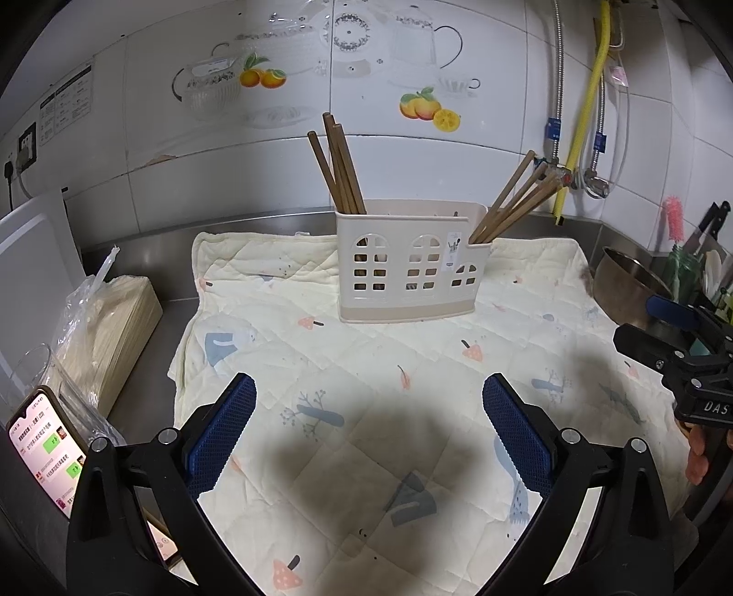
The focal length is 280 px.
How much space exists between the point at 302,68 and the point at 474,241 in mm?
329

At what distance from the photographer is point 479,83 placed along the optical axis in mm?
327

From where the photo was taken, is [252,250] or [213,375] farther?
[252,250]

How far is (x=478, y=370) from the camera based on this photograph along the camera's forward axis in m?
0.296

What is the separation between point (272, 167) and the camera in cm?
35.6

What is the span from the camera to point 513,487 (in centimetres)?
17.7

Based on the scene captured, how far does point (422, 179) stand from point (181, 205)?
0.380 metres

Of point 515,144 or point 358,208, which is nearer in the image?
point 358,208

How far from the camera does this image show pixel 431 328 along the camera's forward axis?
35.6 cm

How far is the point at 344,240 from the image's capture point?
299 mm

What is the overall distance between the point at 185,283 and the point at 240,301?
12.2 centimetres

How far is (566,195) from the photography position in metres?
0.469

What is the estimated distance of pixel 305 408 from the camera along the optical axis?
0.251 metres

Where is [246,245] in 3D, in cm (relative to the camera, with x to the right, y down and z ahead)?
(-17.0, -7.0, 36.1)

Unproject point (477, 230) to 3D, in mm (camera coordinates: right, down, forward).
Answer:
(131, -79, 318)

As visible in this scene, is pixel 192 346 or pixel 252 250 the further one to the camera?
pixel 252 250

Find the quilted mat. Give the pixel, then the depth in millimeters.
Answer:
(374, 439), 227 millimeters

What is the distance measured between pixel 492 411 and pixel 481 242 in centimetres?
27.0

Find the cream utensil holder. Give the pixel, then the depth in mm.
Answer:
[407, 270], 325 mm
